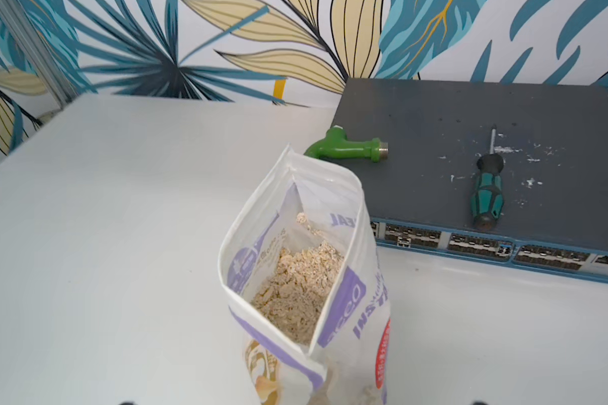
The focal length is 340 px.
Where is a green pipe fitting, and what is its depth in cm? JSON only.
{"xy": [333, 146], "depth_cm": 43.1}
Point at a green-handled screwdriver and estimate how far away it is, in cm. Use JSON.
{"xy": [487, 194], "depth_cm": 33.7}
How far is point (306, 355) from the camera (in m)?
0.14
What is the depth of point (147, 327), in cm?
37.1
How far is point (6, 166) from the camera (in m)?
0.60
